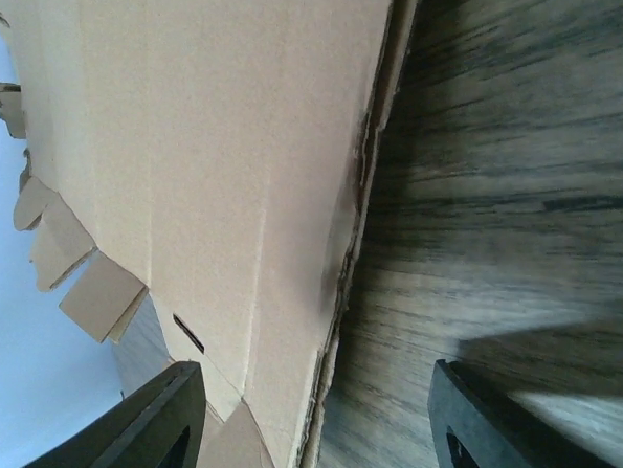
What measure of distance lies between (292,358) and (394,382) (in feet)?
0.098

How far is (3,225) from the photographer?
62.1cm

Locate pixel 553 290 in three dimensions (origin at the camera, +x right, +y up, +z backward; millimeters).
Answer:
(43, -10, -72)

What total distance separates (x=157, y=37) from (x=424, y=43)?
0.117m

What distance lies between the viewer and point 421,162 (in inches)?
3.53

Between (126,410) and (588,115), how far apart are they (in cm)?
8.7

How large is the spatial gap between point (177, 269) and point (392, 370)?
11.6 cm

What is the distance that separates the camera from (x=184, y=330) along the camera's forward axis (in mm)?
198

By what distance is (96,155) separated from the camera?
0.729 ft

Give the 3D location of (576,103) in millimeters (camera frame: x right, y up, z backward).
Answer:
(41, 20, -63)

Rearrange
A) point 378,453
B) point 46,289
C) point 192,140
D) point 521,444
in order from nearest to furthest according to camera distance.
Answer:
point 521,444 → point 378,453 → point 192,140 → point 46,289

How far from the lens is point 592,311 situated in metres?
0.068

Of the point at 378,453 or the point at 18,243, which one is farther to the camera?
the point at 18,243

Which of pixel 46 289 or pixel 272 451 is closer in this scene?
pixel 272 451

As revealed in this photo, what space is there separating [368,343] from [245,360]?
0.190ft

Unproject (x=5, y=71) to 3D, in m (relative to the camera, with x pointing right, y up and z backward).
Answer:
(-0.470, 0.249, -0.623)

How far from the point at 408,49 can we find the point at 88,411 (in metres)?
0.806

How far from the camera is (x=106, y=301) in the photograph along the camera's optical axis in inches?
8.80

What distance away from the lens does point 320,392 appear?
0.354 ft

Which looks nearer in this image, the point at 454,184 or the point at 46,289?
the point at 454,184

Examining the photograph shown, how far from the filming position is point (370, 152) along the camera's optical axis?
0.259ft

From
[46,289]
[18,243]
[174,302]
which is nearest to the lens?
[174,302]

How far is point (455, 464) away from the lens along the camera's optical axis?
0.080 m
